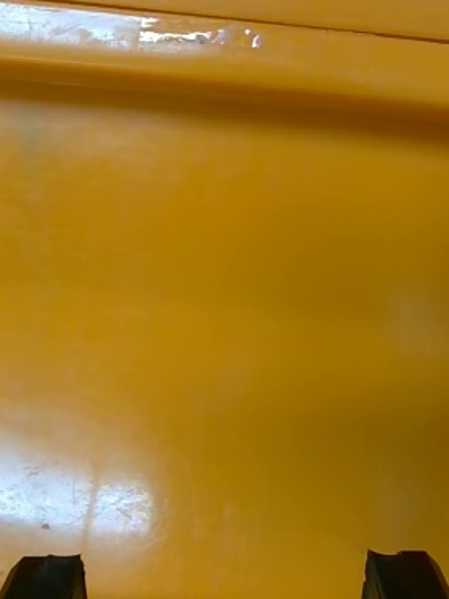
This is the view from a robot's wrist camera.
What's the range from the camera to the surface at (356, 402)?
1. 40.4 cm
2. 26.0 cm
3. 10.8 cm
4. 16.8 cm

2

What's the range from the camera to the surface at (175, 311)?
1. 24.6 cm
2. 11.2 cm
3. 5.1 cm
4. 2.3 cm

1

What's the range from the camera to the surface at (361, 144)?
1. 13.8 cm
2. 22.6 cm

2

What's the range from the camera to the surface at (448, 158)?
1. 8.9 cm
2. 14.2 cm
3. 36.5 cm
4. 22.8 cm

4

What's the range from the camera to the surface at (333, 186)?
1. 40.2 cm
2. 121.4 cm
3. 69.8 cm
4. 23.1 cm

4

What's the range from the camera to the surface at (87, 286)?
1. 38.8 cm
2. 24.3 cm

2

What is the distance between the camera and the surface at (170, 528)?
1. 27.9 cm
2. 56.9 cm

1

